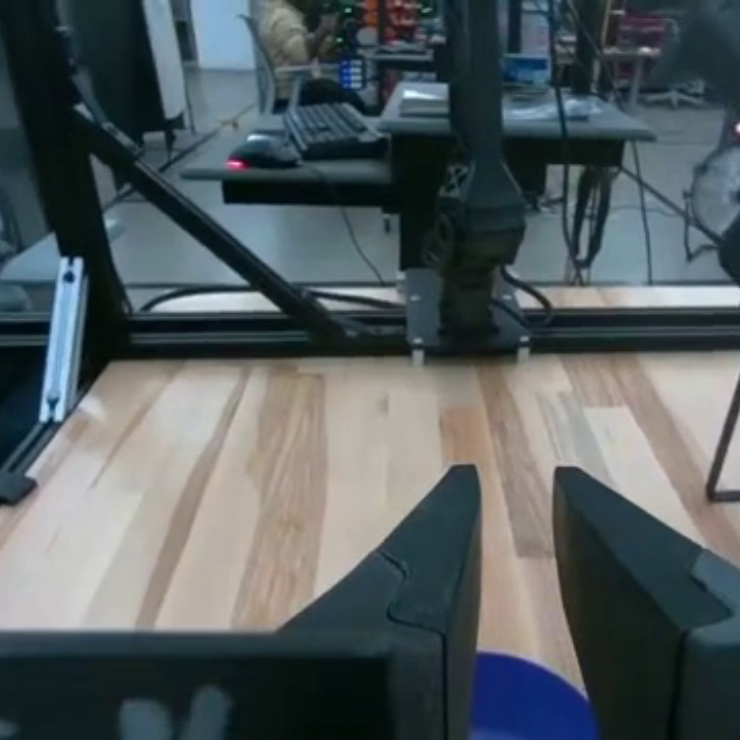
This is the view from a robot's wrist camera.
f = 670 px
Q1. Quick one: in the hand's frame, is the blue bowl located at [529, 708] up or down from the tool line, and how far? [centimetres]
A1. 20.8 cm down.

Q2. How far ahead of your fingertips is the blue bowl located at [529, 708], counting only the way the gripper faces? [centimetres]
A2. 15.0 cm.

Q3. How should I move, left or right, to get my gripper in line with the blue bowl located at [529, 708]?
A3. Right.

